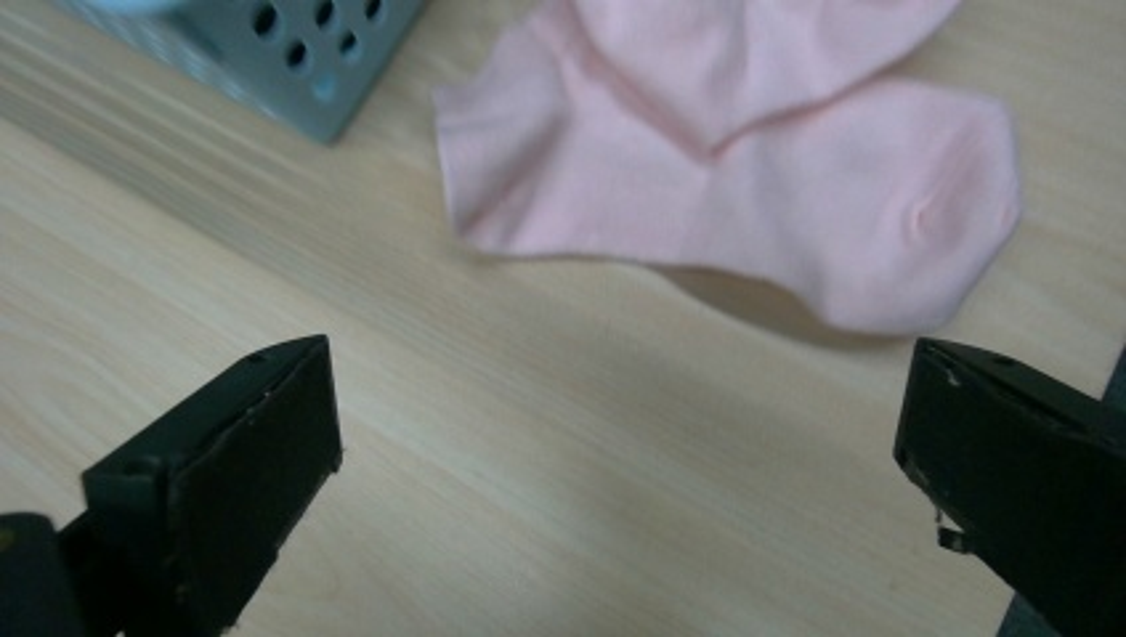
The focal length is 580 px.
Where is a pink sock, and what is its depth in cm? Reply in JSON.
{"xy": [851, 203], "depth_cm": 17.8}
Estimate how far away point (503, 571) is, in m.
0.171
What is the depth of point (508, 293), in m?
0.185
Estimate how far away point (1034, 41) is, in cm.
18.0
